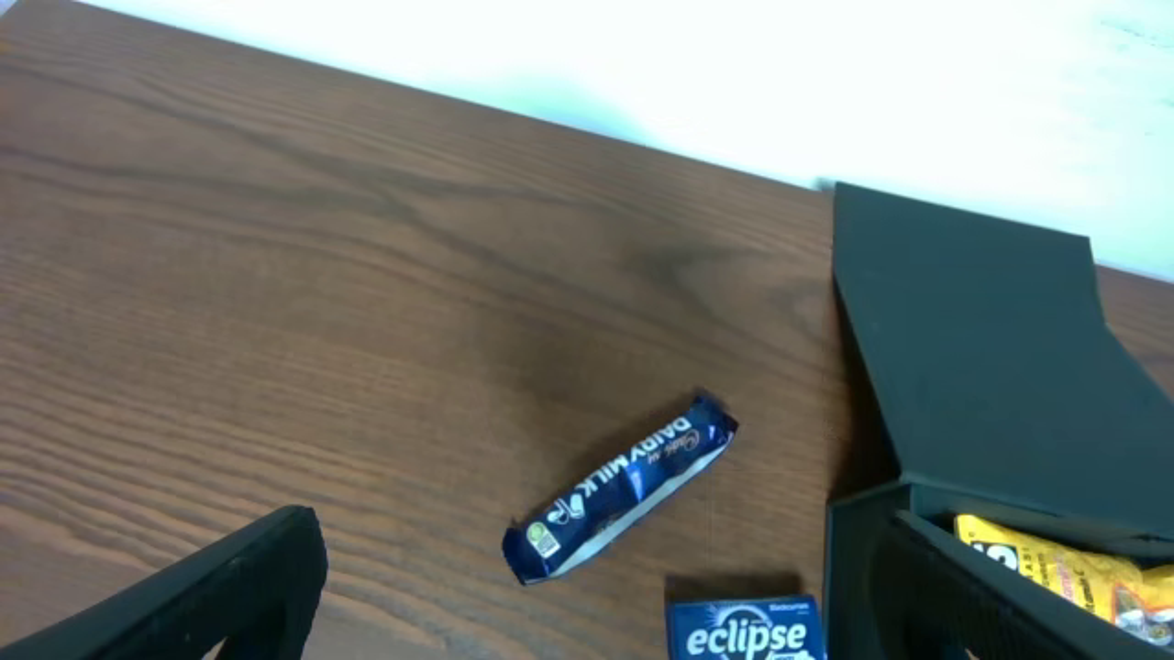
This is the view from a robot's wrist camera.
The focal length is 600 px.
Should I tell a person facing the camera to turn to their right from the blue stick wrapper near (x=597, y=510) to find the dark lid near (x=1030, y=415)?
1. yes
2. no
2
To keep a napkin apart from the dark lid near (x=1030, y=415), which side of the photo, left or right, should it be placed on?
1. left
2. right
1
